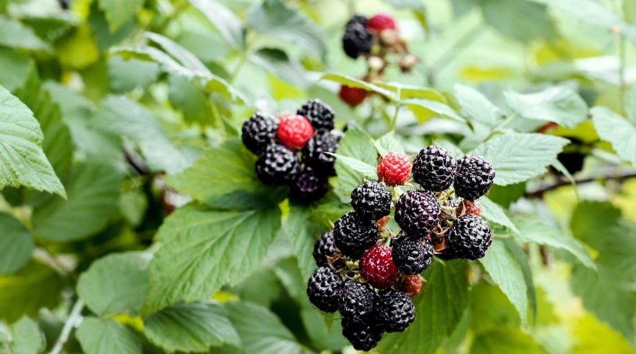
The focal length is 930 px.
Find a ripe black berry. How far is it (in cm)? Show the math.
Position in the image: (468, 238)
Edges: (449, 252), (485, 223)
Span in the image = √((485 - 449)² + (252 - 223)²) = 46 px
Physical span ≈ 1.3 cm
Distance = focal length × physical span / span in the image = 930 × 1.3 / 46 = 26.3 cm
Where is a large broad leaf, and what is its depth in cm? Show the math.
Position in the image: (207, 252)
Edges: (150, 284), (280, 211)
Span in the image = √((280 - 150)² + (284 - 211)²) = 149 px
Physical span ≈ 4.9 cm
Distance = focal length × physical span / span in the image = 930 × 4.9 / 149 = 30.6 cm
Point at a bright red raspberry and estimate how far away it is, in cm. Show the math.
Position in the image: (378, 267)
Edges: (372, 246), (385, 287)
Span in the image = √((385 - 372)² + (287 - 246)²) = 43 px
Physical span ≈ 1.2 cm
Distance = focal length × physical span / span in the image = 930 × 1.2 / 43 = 26.0 cm
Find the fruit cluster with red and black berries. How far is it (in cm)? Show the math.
Position in the image: (400, 257)
Edges: (337, 310), (473, 155)
Span in the image = √((473 - 337)² + (310 - 155)²) = 206 px
Physical span ≈ 5.8 cm
Distance = focal length × physical span / span in the image = 930 × 5.8 / 206 = 26.2 cm
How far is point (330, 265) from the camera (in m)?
0.27
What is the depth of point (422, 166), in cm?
25.9
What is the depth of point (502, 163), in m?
0.29
